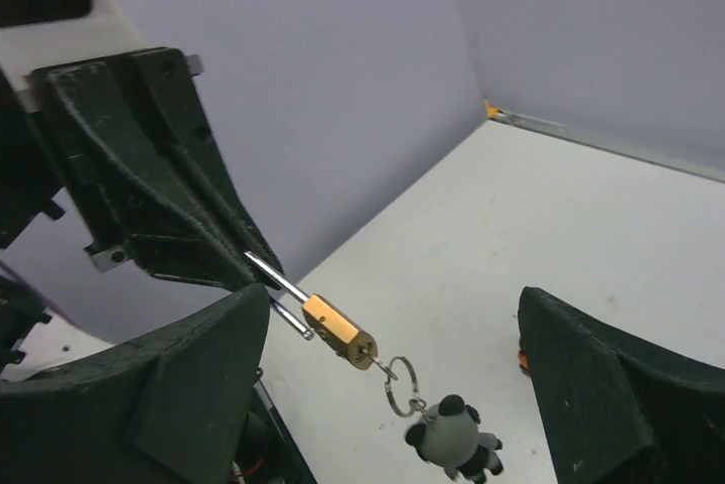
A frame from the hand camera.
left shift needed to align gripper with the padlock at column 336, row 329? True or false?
True
